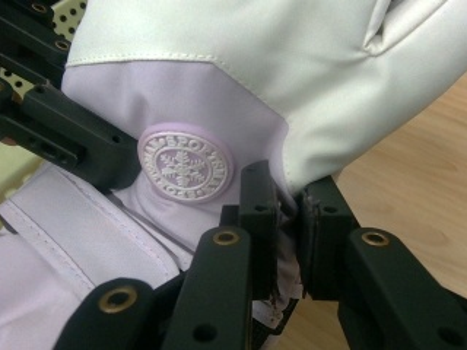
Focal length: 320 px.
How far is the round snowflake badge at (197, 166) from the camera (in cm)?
9.1
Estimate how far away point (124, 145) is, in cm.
8.8
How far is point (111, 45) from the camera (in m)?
0.081
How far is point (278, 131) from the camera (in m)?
0.092
